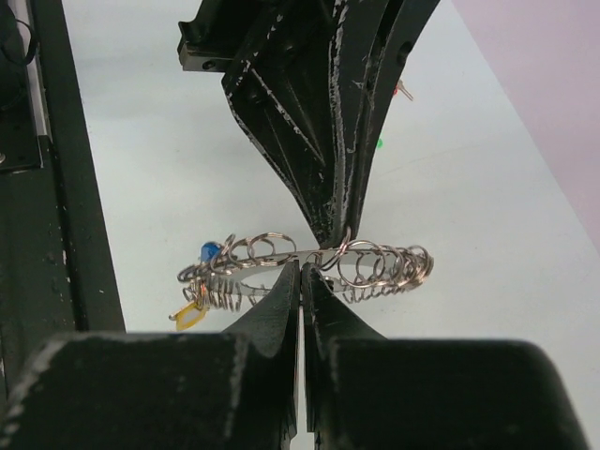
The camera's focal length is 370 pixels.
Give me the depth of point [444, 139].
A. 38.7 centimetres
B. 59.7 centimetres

B

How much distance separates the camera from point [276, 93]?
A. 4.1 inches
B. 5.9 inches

B

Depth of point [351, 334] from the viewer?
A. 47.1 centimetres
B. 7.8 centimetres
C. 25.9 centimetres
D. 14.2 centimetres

B

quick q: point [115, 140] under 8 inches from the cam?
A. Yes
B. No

B

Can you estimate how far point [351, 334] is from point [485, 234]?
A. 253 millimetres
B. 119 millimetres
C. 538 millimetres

C

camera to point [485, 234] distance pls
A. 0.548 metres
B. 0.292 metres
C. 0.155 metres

A

